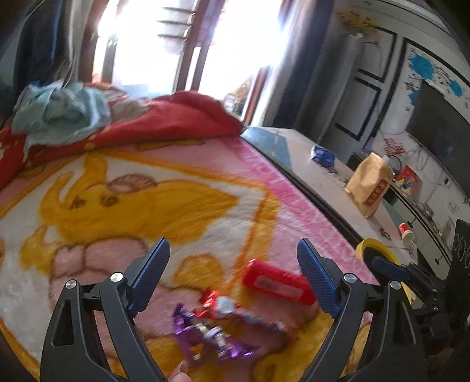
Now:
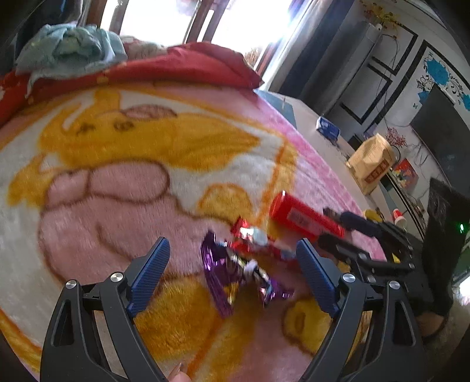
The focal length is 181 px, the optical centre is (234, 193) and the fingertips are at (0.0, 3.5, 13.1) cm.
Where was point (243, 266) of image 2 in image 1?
[205, 332]
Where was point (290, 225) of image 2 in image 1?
[259, 290]
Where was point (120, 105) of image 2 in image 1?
[106, 176]
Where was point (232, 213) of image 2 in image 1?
[204, 282]
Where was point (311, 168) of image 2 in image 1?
[294, 217]
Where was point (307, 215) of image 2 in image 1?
[276, 279]
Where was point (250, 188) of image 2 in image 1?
[223, 256]
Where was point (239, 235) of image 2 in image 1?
[206, 305]
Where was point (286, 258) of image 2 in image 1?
[251, 322]
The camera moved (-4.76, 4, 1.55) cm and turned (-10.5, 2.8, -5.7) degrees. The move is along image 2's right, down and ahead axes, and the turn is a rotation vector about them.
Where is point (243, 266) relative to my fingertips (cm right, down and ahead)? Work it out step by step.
Match in image 1: (205, 332)
Lens distortion: too large to triangulate
Depth ≈ 12.2 cm
Right of the camera ≈ 0.7 cm
Down from the camera ≈ 5.2 cm
From the fingertips = (right, down, depth) − fingertips = (0.7, 5.2, 12.2) − (0.0, 3.5, 13.1) = (0.7, 1.7, -0.9) cm
Between the fingers? maybe
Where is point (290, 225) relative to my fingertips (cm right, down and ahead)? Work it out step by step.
Match in image 1: (259, 290)
Lens distortion: large, but it has little effect on this depth
With the camera's turn undone = (259, 290) rotated by (10.5, -2.8, 5.7) degrees = (241, 252)
Parallax in x = 241 − 290 = -49 px
Pixels from centre = 241 − 234 = 7 px
Depth = (focal length × move right − pixels from centre × move ahead) ÷ parallax = (181 × (-4.76) − 7 × 1.55) ÷ (-49) = (-861.56 − 10.85) ÷ (-49) = -872.41 ÷ (-49) = 17.8 cm
Right of the camera ≈ 5.8 cm
Down from the camera ≈ 3.4 cm
From the fingertips = (right, down, depth) − fingertips = (5.8, 3.4, 17.8) − (0.0, 3.5, 13.1) = (5.8, -0.1, 4.7) cm
Between the fingers? no
